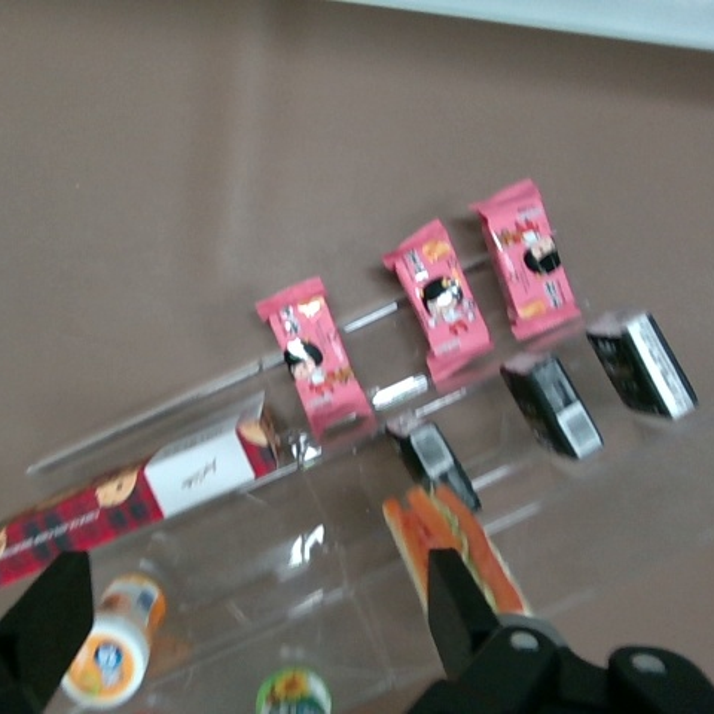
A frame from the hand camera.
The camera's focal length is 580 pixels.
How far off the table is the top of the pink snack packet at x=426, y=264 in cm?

6.8 cm.

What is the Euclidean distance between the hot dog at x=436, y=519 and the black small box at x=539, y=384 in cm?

12.0 cm.

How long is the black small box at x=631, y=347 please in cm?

8.5 cm.

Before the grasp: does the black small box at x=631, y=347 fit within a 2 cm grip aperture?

No.

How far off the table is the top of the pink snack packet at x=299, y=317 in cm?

6.8 cm.

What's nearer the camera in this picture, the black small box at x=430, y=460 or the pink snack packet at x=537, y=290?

The black small box.

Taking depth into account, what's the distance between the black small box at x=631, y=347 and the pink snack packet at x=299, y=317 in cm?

24.2 cm.

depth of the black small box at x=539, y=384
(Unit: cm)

39.1 cm.

